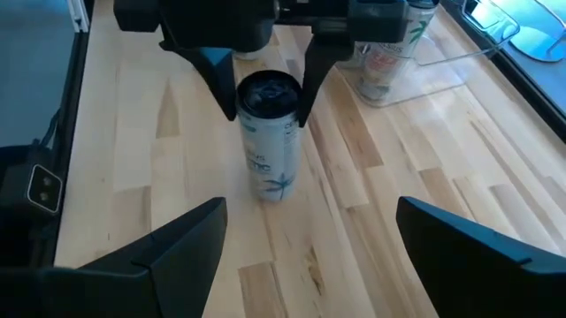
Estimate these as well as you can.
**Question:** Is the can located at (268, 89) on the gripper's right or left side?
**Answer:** left

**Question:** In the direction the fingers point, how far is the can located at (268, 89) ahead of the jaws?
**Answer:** about 14.3 cm

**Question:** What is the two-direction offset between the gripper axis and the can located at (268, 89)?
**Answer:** 2.7 cm left, 2.6 cm up

